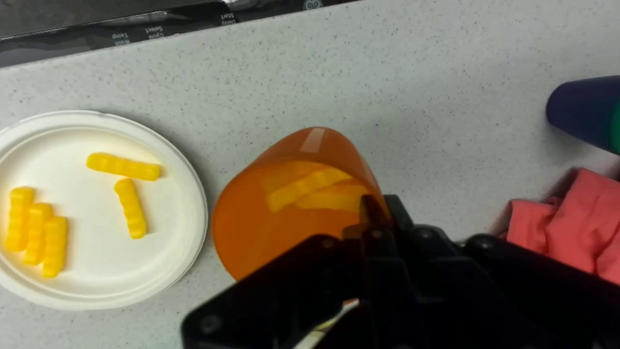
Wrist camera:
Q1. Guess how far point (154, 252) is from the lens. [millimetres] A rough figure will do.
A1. 323 millimetres

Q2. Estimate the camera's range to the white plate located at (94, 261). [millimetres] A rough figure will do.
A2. 313 millimetres

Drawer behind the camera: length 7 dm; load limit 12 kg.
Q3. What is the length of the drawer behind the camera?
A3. The drawer behind the camera is 7 dm long.

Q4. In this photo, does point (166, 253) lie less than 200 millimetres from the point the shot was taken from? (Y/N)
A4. N

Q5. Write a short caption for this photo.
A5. A black gripper at an orange cup beside a plate of yellow crinkle-cut pieces on a speckled counter.

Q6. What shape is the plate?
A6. Round

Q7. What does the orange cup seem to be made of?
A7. It seems to be made of see-through plastic.

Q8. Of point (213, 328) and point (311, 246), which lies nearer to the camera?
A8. point (213, 328)

